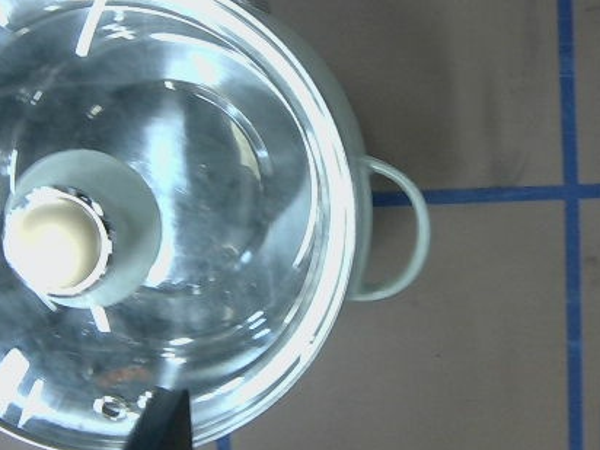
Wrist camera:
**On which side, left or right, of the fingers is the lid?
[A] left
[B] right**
A

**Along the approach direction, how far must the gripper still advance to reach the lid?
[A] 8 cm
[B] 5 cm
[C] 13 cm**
C

